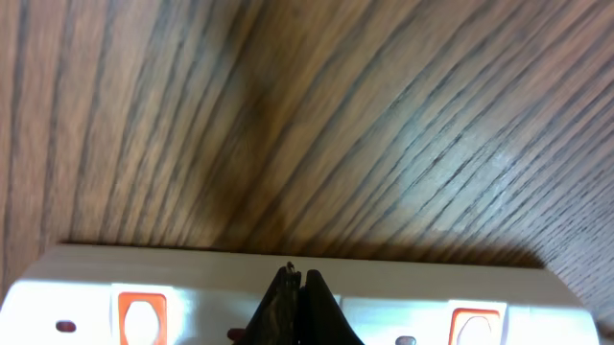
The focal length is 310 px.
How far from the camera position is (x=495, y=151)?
0.096 metres

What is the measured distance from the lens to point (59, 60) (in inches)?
3.31

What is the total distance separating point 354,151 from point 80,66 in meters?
0.081

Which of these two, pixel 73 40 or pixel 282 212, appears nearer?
pixel 73 40

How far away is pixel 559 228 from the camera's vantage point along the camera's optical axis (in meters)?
0.110

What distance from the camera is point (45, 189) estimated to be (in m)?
0.104

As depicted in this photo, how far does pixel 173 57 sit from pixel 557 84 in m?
0.106

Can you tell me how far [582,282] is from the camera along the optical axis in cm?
12.2

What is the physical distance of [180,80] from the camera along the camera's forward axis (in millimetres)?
86

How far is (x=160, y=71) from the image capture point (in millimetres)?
85

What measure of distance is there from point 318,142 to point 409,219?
44 millimetres

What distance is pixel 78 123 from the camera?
0.093 meters

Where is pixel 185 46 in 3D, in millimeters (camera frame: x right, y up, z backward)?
(-31, 33, -82)

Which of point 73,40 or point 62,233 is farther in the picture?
point 62,233

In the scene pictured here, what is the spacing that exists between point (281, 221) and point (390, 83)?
0.189ft

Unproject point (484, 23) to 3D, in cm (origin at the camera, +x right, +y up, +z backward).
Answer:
(4.6, 3.8, -7.9)
